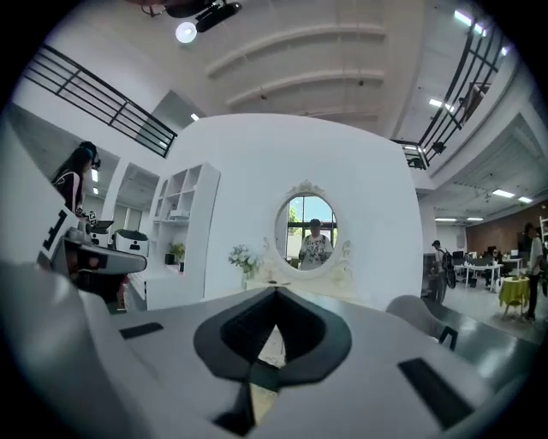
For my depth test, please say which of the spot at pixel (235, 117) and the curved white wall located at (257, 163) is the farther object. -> The spot at pixel (235, 117).
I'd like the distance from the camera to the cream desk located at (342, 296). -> 66.7 cm.
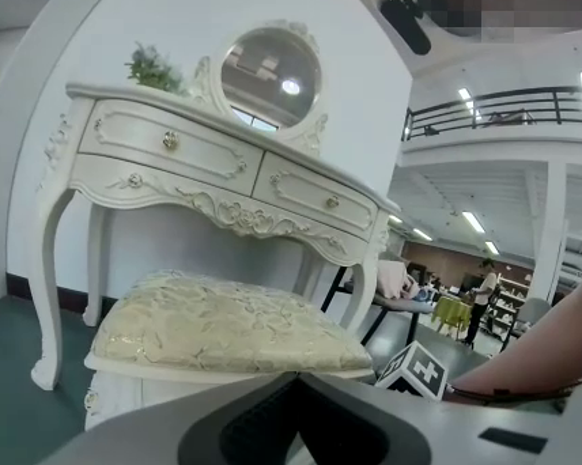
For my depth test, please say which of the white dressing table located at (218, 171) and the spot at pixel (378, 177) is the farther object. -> The spot at pixel (378, 177).
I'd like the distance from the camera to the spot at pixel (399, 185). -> 391.4 cm.
